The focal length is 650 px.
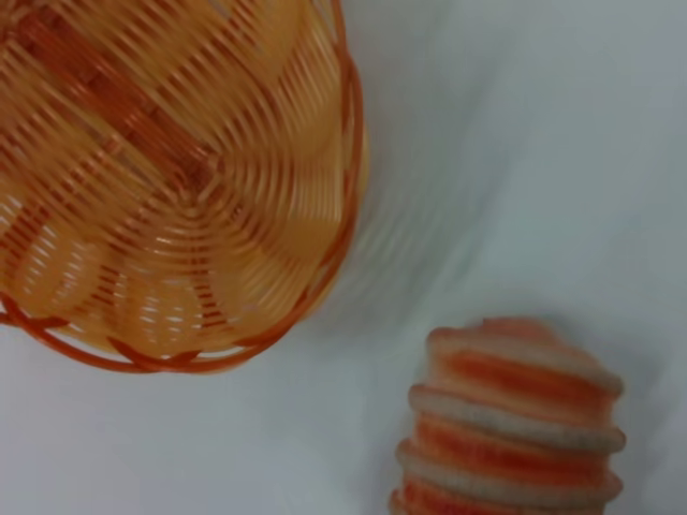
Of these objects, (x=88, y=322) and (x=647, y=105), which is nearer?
(x=88, y=322)

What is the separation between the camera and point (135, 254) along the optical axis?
19.2 centimetres

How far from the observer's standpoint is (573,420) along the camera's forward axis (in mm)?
167

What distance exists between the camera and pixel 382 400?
20.1cm

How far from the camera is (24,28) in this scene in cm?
19.9

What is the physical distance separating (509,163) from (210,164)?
3.58 inches

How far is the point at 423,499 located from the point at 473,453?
0.063ft

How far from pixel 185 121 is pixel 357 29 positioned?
62 mm

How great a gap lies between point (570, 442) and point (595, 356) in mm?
40

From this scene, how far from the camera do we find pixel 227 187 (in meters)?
0.192

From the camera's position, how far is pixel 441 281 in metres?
0.202

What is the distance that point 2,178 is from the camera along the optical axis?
0.195 m

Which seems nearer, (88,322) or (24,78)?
(88,322)

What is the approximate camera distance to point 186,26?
195 mm

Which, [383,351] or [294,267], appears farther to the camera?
[383,351]

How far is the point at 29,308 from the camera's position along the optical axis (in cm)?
16.9

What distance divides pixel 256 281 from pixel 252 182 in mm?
30

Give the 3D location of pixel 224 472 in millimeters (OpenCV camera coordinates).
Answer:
(-39, 67, 205)

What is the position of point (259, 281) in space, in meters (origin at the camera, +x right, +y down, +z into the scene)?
(-0.026, 0.006, 0.182)

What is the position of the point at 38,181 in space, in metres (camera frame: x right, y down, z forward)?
(-0.093, -0.023, 0.195)

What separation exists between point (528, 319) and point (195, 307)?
96 mm
